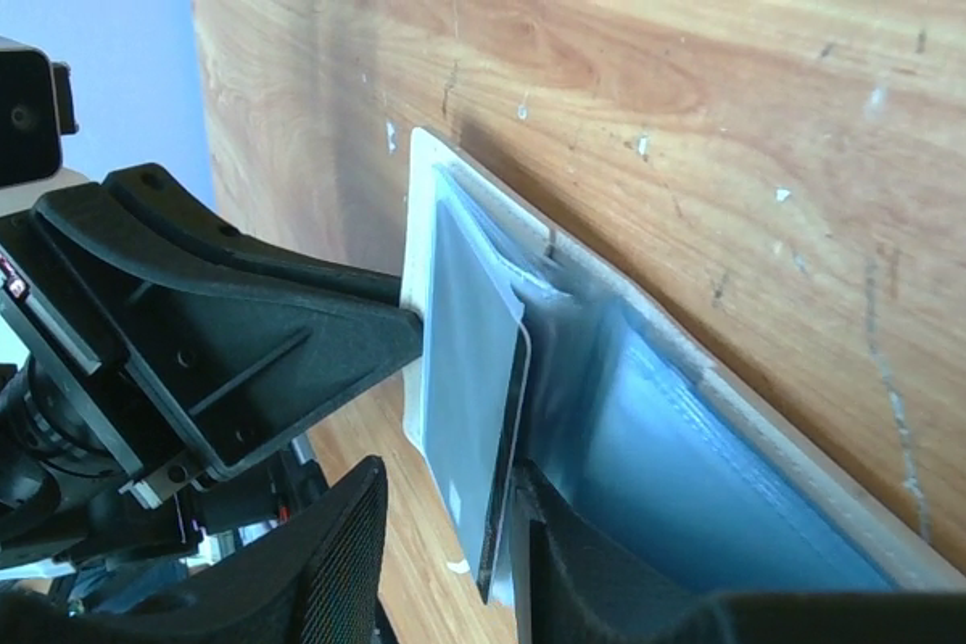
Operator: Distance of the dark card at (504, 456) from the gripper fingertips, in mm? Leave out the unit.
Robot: 13
